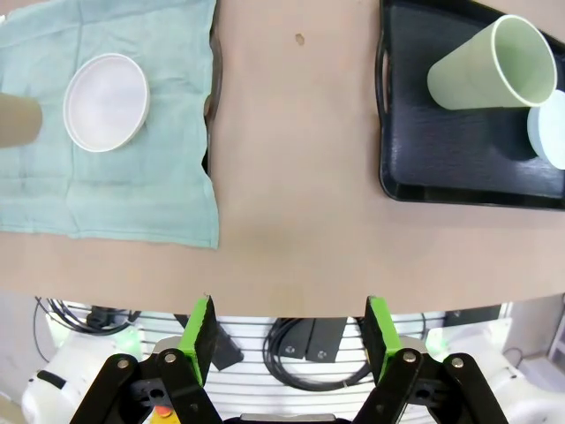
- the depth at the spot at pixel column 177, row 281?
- 403 millimeters
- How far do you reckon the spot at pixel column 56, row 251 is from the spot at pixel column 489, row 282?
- 660 millimeters
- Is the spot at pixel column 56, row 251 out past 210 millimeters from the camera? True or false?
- True
